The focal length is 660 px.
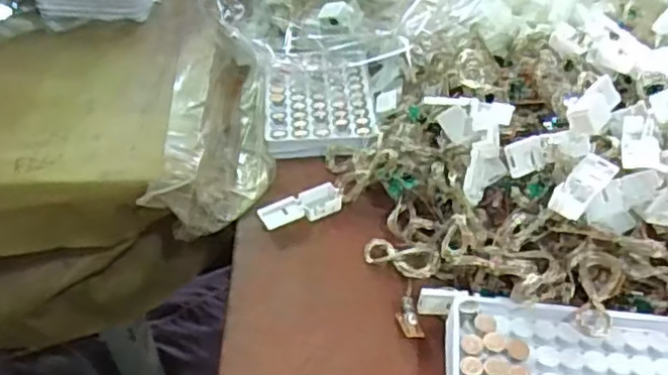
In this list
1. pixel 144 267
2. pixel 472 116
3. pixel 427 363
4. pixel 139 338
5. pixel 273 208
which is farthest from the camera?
pixel 139 338

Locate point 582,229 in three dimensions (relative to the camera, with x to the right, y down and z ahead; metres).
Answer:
(0.138, 0.023, 0.366)

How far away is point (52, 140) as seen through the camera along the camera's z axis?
459 mm

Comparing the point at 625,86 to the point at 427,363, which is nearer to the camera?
the point at 427,363

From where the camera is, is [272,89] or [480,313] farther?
[272,89]

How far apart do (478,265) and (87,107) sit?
304mm

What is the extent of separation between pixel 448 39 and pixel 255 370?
0.31 meters

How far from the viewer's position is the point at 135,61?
0.53 metres

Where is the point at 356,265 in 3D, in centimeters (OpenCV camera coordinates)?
(1.5, 5.0, 42.3)

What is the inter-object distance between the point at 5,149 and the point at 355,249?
9.92 inches

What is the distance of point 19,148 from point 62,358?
41.7 cm

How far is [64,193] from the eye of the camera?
0.41m

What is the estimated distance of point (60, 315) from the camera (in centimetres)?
53.5

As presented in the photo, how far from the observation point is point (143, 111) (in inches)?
18.89

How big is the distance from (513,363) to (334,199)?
6.83 inches

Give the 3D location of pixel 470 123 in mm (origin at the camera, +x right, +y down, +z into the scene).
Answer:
(83, -39, 401)

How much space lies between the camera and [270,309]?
392mm

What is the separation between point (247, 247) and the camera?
430mm

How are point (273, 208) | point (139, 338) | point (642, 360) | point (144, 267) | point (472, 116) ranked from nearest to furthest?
1. point (642, 360)
2. point (472, 116)
3. point (273, 208)
4. point (144, 267)
5. point (139, 338)

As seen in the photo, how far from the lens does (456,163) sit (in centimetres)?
40.6

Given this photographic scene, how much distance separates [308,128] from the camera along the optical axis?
50.9cm

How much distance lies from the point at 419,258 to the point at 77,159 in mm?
237

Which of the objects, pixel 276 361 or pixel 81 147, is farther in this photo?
pixel 81 147
